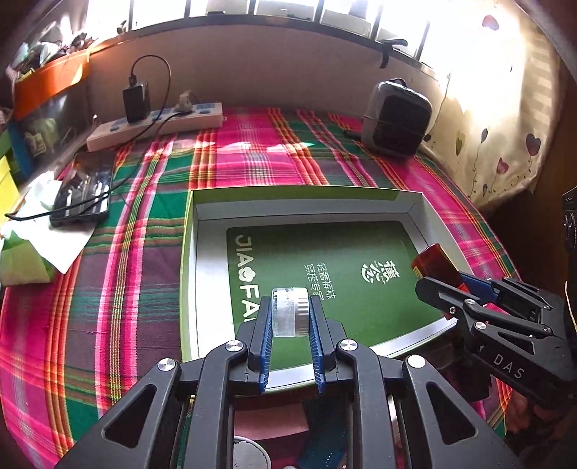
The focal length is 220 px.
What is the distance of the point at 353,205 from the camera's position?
214mm

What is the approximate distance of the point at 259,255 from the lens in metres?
0.18

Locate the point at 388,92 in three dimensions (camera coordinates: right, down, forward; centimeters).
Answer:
(16.0, -24.3, 26.6)

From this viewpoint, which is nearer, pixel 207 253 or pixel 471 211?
pixel 207 253

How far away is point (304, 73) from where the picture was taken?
382 mm

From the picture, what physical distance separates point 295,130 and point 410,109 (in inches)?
8.05

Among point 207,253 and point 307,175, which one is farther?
point 307,175

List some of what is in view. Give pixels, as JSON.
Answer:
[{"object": "silver band", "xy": [290, 310]}]

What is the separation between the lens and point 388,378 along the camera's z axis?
0.06m

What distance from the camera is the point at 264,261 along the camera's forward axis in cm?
17.3

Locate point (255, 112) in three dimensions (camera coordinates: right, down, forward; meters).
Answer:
(-0.065, -0.264, 0.383)

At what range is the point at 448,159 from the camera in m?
0.47

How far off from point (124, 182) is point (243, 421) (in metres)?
0.27

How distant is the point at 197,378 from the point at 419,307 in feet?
0.60

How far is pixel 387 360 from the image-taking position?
0.07 m

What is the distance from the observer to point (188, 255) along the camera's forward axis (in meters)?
0.14

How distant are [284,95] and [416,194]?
376 mm

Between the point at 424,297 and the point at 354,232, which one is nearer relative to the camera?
the point at 424,297
